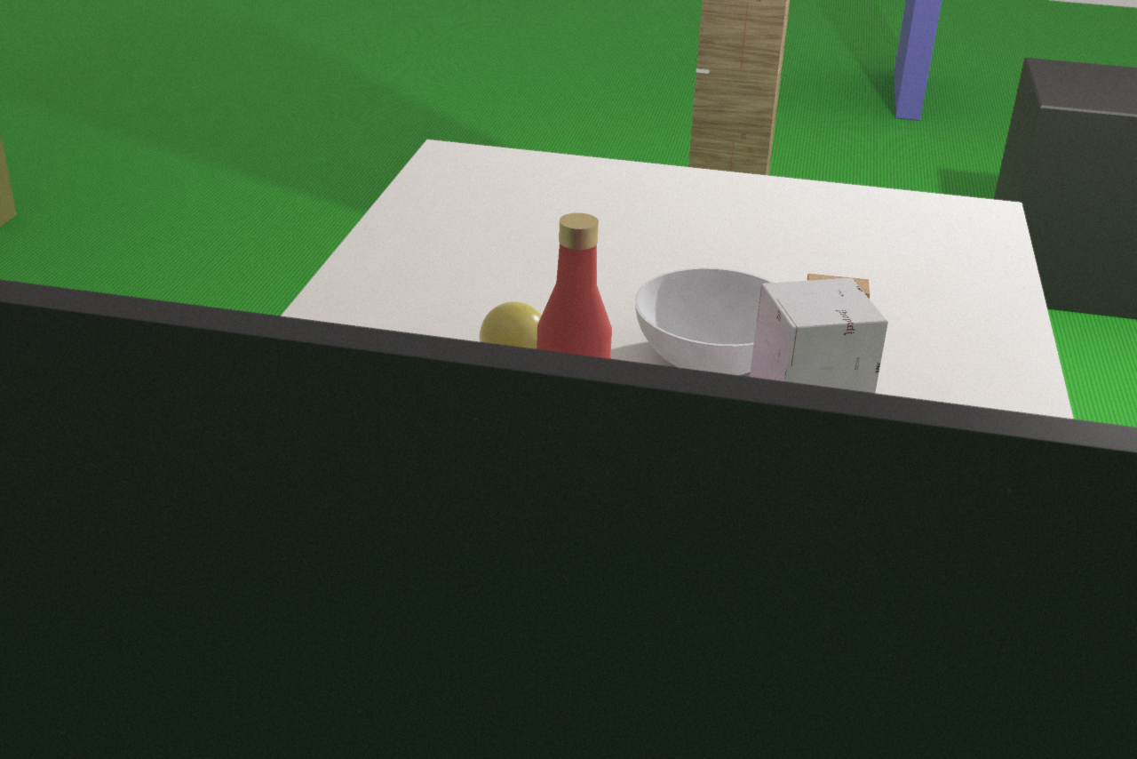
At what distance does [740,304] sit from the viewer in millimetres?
1321

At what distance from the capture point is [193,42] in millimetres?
4363

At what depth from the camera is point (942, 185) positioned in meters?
3.511

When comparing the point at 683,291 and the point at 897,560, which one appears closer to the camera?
the point at 897,560

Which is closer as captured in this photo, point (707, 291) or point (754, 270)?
point (707, 291)

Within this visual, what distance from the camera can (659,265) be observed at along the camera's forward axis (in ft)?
4.786

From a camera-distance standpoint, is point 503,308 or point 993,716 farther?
point 503,308

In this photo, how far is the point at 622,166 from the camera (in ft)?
5.591

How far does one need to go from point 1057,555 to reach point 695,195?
1117mm

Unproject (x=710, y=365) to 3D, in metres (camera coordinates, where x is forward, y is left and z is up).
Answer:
(1.208, -0.131, 0.013)

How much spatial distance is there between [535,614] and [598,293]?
430 mm

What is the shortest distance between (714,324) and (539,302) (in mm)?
187

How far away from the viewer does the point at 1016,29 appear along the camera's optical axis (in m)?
4.817

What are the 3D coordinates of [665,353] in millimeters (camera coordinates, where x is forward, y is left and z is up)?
(1224, -91, 25)

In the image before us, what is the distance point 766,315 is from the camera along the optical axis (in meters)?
0.959

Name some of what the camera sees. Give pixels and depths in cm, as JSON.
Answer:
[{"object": "bowl", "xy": [702, 317], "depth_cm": 132.4}]

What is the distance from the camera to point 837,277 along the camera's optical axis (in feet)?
4.460

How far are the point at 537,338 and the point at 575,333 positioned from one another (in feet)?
0.126
